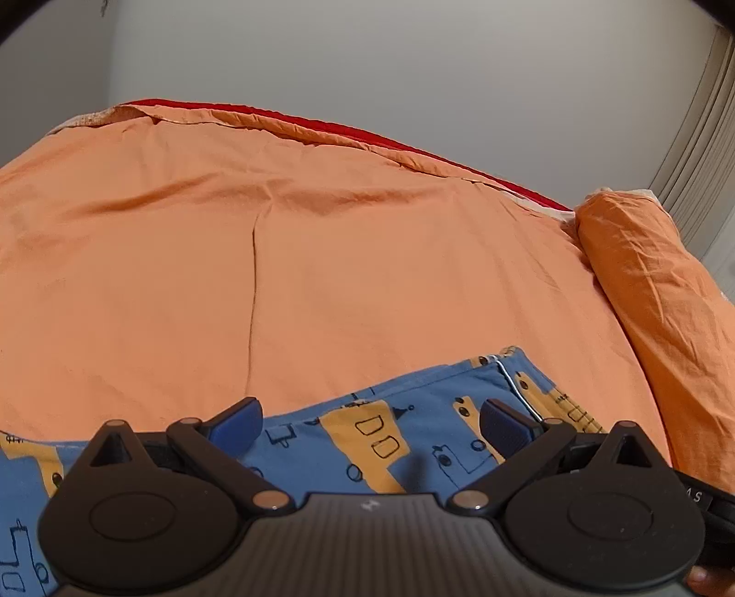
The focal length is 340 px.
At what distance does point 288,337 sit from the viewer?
218mm

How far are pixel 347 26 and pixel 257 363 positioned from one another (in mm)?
1460

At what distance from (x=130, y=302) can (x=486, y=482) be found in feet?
0.750

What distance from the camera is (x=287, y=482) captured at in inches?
5.84

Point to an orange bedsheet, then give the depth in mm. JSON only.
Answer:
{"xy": [322, 253], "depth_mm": 289}

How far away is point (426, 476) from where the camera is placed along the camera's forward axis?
0.178 metres

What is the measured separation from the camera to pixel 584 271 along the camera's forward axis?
518 mm

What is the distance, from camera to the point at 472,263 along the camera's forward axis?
1.229ft

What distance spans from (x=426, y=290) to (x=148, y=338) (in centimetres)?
22.9

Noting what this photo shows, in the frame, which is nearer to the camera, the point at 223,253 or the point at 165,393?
the point at 165,393

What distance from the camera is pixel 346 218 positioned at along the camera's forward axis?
0.342 meters

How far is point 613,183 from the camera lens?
4.901 feet

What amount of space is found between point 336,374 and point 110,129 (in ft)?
1.620

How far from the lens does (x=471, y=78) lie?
3.853 feet

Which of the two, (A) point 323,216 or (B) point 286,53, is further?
(B) point 286,53

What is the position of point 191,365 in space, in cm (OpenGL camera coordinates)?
(-10.7, -2.7, -17.9)

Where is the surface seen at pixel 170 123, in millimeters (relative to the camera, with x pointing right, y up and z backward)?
(-326, 313, -410)
